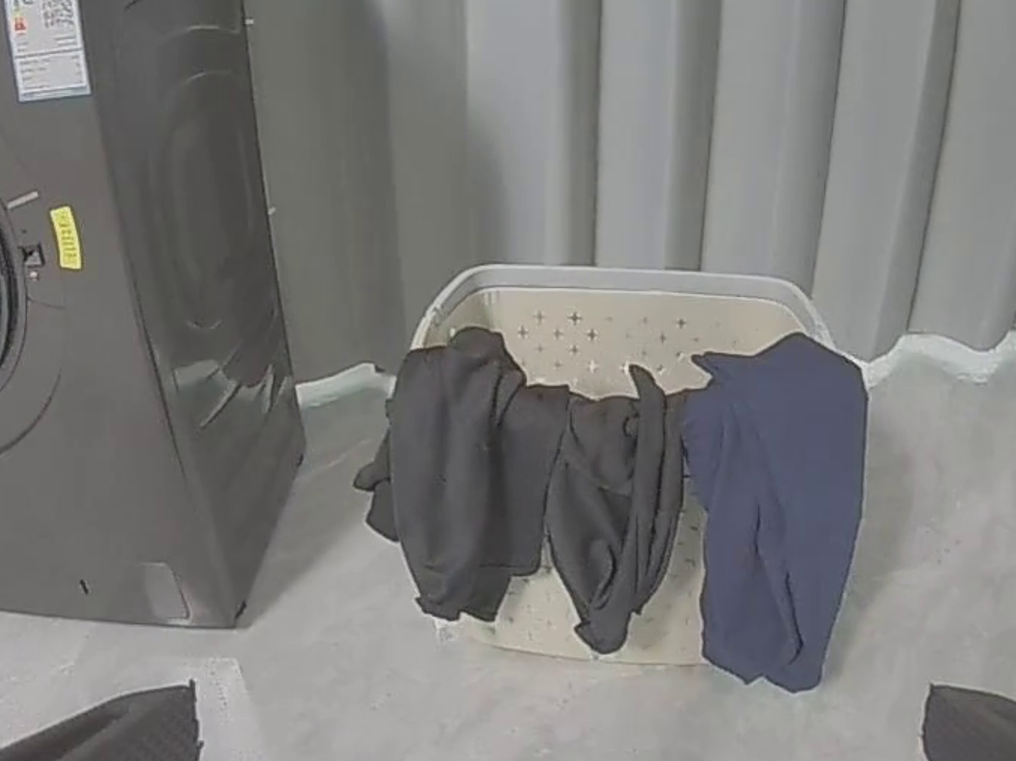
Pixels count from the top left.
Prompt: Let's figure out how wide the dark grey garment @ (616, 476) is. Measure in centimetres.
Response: I'd estimate 10.8 centimetres.

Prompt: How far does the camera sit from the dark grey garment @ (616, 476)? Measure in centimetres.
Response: About 63.0 centimetres from the camera.

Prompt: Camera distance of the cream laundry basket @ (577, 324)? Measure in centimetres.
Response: Approximately 88.3 centimetres.

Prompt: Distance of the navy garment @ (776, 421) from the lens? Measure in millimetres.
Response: It's about 587 millimetres away.

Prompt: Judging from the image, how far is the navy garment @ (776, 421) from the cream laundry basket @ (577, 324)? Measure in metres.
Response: Roughly 0.335 metres in a straight line.

